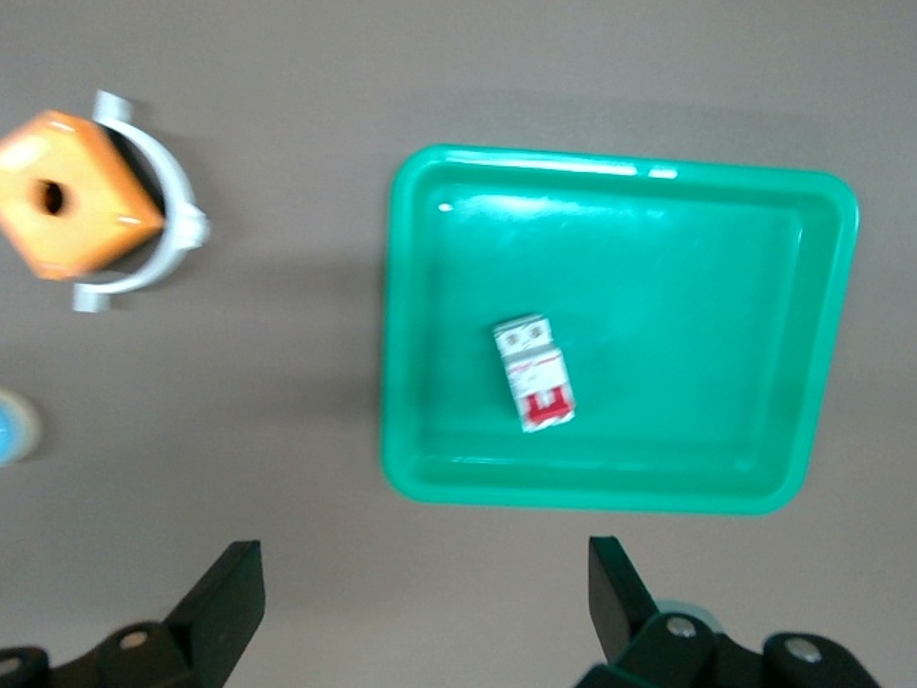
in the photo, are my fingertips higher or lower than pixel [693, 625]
The fingertips are higher in the photo.
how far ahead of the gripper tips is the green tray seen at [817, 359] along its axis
247 millimeters more.
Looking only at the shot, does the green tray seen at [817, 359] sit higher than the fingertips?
Yes.
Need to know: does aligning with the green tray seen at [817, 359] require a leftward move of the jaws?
no
